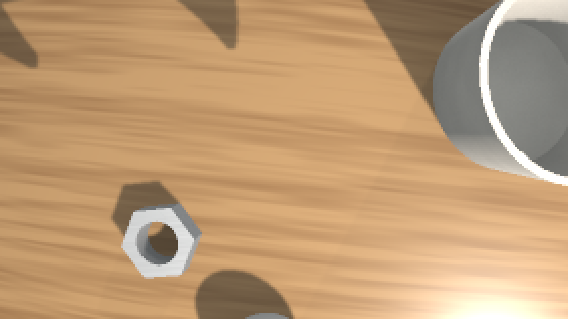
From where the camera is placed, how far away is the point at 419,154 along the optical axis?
247mm

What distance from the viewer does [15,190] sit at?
0.264m

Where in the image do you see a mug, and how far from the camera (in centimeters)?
(556, 85), 23.6 centimeters

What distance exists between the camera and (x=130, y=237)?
242 mm

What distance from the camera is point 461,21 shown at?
0.796 feet

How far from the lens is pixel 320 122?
25.0 cm

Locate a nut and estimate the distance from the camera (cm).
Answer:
[148, 253], 25.1 cm

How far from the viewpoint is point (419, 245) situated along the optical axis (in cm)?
25.0

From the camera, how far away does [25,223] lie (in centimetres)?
26.4

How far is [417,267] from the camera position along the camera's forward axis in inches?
9.85
